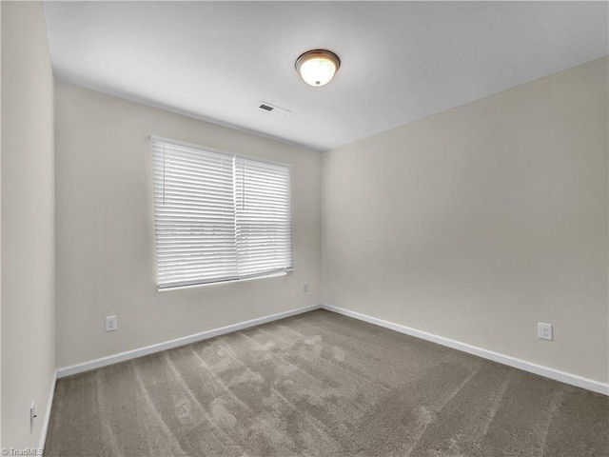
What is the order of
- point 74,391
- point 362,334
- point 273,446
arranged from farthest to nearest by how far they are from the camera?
point 362,334, point 74,391, point 273,446

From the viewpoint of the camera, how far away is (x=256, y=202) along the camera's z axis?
11.4 feet

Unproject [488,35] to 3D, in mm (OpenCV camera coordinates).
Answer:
(1186, -1242, 1770)

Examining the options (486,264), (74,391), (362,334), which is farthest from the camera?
(362,334)

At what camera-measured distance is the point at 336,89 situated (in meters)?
2.42

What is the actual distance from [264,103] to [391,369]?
8.88 feet

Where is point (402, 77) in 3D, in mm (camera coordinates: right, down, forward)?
(805, -1233, 2244)

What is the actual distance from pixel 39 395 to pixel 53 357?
797 millimetres

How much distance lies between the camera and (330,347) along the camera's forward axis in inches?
110

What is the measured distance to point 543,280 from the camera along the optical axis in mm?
2244

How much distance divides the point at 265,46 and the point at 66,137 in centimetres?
182

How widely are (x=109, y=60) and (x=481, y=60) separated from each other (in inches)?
107

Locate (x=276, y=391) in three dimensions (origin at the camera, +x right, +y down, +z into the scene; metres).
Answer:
(-0.21, 1.21, 2.03)

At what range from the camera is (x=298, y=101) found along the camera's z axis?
8.69ft

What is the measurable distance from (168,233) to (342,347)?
2.11 meters

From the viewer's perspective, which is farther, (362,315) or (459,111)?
(362,315)

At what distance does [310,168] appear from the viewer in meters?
4.13

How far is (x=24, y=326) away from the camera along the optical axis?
1.18m

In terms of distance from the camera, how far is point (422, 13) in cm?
160

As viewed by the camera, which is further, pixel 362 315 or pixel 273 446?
pixel 362 315

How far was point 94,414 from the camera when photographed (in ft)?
5.80

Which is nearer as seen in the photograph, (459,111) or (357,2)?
(357,2)

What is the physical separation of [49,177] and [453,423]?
314cm
